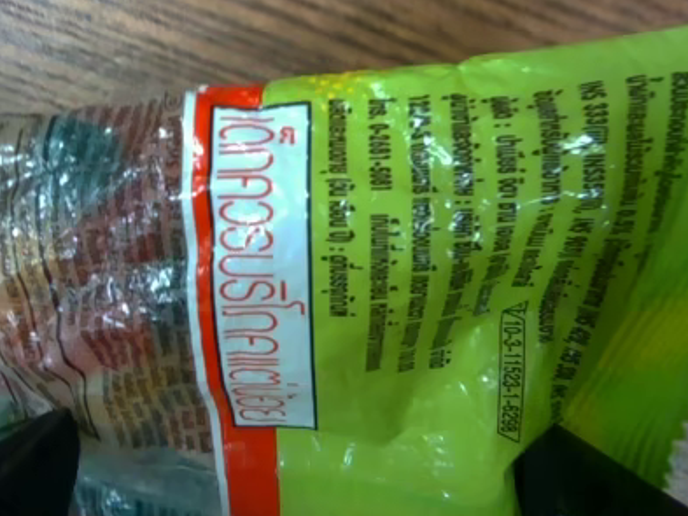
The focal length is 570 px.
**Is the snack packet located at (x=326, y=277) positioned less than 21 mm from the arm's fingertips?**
no

